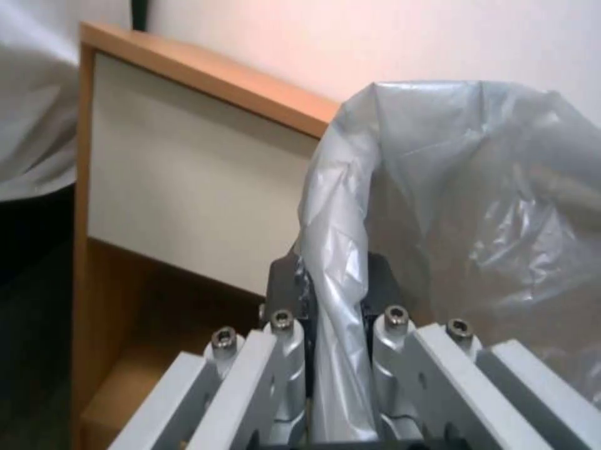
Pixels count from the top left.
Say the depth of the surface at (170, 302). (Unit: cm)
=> 62.3 cm
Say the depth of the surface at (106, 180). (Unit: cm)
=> 32.0 cm
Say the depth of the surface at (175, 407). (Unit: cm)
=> 7.2 cm
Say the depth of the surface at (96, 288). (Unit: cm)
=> 37.7 cm
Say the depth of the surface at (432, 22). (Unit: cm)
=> 55.0 cm
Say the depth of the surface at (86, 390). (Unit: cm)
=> 41.1 cm
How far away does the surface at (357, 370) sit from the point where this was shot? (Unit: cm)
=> 9.7 cm
